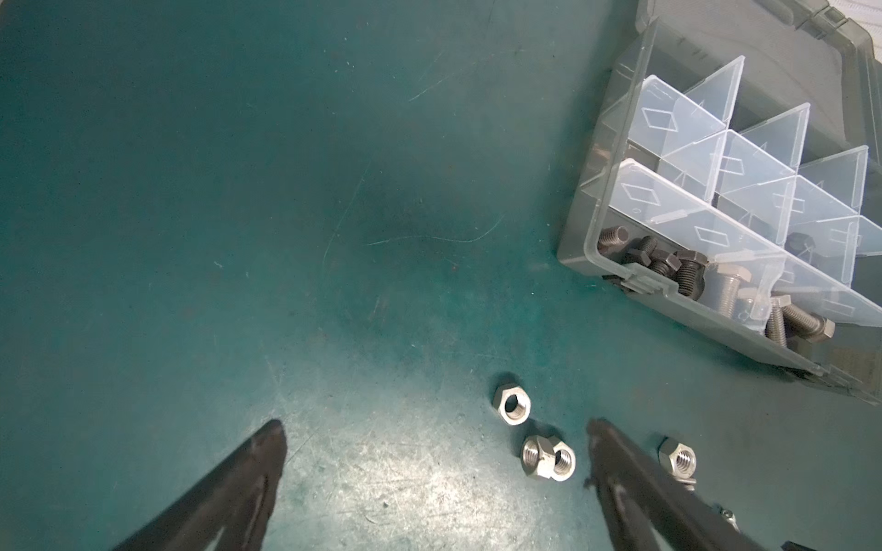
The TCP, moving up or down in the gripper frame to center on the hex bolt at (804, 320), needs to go 3 inches down.
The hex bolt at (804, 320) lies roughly 15 inches from the fingertips.
